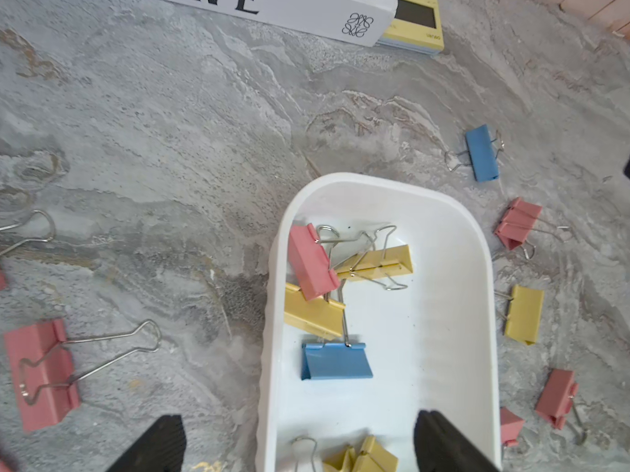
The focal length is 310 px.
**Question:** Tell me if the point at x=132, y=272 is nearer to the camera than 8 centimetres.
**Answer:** No.

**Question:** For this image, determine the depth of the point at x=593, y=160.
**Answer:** ~42 centimetres.

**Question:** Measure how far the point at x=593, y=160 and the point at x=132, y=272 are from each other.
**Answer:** ~54 centimetres.

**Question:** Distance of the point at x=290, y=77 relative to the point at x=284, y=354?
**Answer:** ~21 centimetres.

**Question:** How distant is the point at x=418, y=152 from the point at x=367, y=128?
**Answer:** ~6 centimetres.

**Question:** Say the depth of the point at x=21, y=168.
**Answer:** ~18 centimetres.

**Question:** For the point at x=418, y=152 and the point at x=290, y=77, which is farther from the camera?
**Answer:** The point at x=418, y=152.

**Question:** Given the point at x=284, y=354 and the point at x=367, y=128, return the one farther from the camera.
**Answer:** The point at x=367, y=128.

